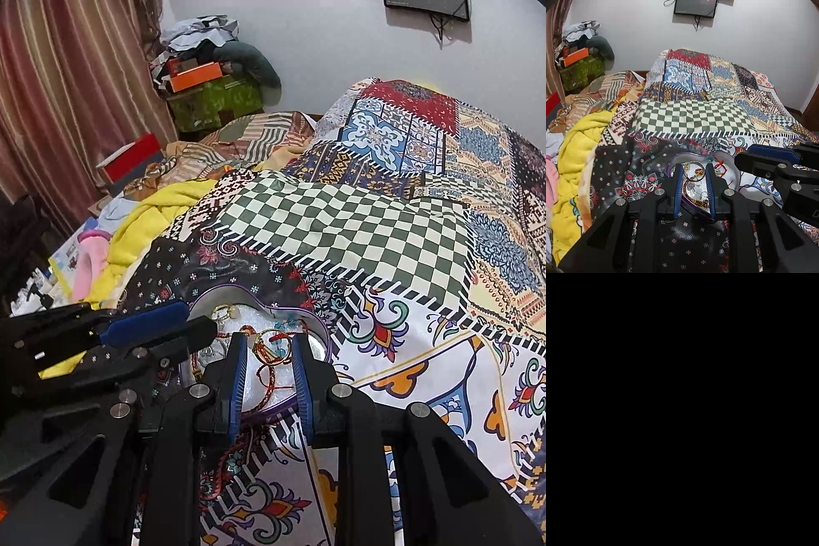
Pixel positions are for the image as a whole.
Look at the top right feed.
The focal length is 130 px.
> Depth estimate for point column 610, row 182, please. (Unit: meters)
0.178 meters
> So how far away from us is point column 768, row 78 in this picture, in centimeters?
66.0 centimeters
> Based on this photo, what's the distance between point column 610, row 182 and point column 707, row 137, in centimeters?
18.9 centimeters
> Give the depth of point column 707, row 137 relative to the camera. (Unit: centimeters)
23.1 centimeters
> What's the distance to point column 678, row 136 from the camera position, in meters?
0.235 meters
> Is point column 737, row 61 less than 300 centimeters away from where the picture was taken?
yes
